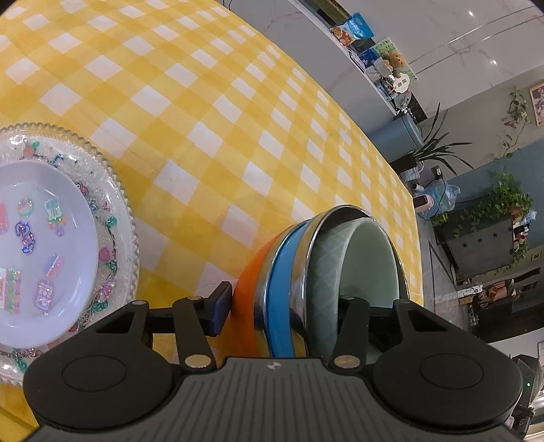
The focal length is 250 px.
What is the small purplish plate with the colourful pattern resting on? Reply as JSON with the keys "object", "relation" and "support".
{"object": "small purplish plate", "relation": "on", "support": "larger plate with a beaded rim"}
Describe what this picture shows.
A black gripper reaches over a yellow-and-white checked table towards a group of orange, blue and pale green rounded vessels, with patterned plates on the left and plants in the background.
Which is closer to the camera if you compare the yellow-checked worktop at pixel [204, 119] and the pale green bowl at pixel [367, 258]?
Pretty sure it's the pale green bowl.
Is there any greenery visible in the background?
Yes, there are green plants in the background.
